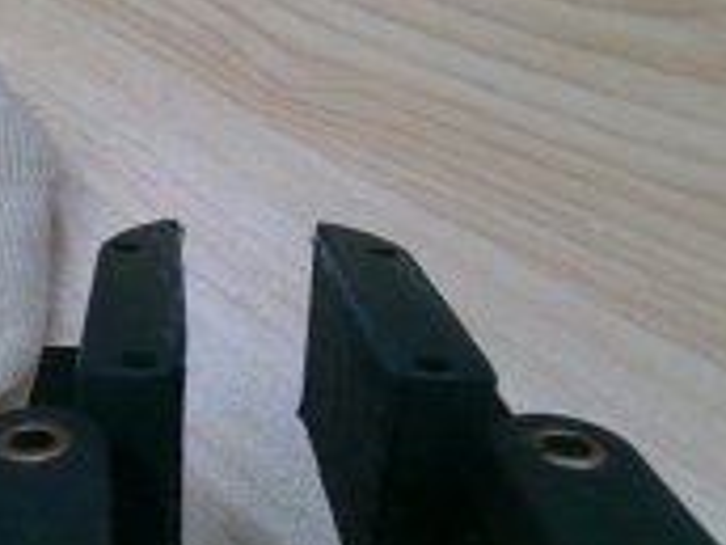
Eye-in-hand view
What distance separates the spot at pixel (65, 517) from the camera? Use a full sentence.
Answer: The range from the camera to the spot at pixel (65, 517) is 0.059 meters.
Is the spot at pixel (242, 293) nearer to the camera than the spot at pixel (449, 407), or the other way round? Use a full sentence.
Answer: Between the spot at pixel (449, 407) and the spot at pixel (242, 293), the one more in the foreground is the spot at pixel (449, 407).
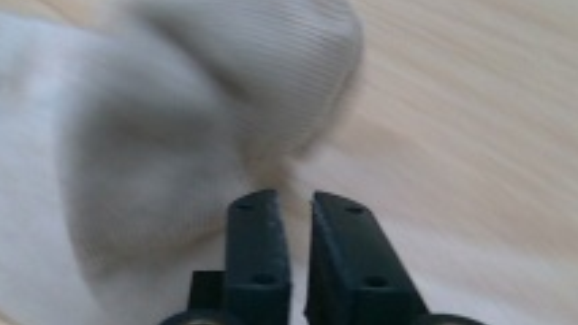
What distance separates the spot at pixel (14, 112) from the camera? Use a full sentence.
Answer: The range from the camera to the spot at pixel (14, 112) is 0.147 meters.
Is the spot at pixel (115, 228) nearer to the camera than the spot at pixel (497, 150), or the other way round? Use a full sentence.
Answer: Between the spot at pixel (497, 150) and the spot at pixel (115, 228), the one more in the foreground is the spot at pixel (115, 228).
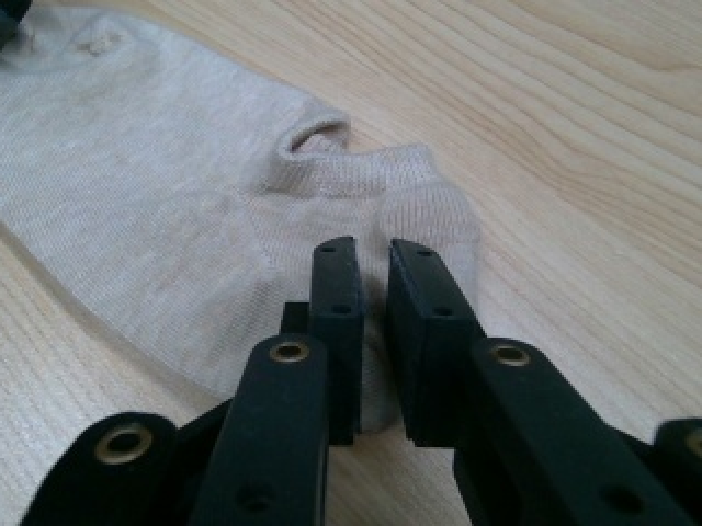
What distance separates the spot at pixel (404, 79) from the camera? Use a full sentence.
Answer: The range from the camera to the spot at pixel (404, 79) is 0.154 meters.
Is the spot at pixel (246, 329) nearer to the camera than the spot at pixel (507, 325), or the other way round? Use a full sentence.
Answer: Between the spot at pixel (507, 325) and the spot at pixel (246, 329), the one more in the foreground is the spot at pixel (246, 329).
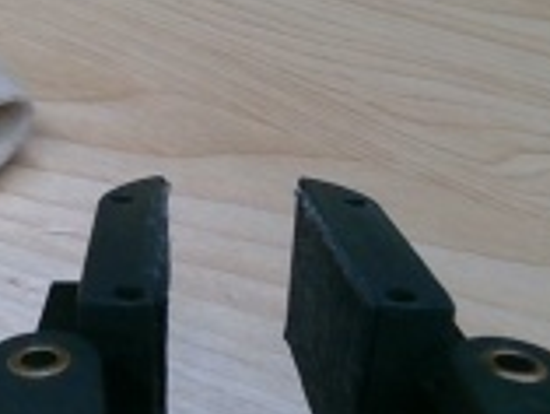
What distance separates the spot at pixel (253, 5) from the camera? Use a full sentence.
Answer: The range from the camera to the spot at pixel (253, 5) is 0.236 meters.
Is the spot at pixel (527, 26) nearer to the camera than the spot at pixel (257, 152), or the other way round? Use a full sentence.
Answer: Between the spot at pixel (257, 152) and the spot at pixel (527, 26), the one more in the foreground is the spot at pixel (257, 152).
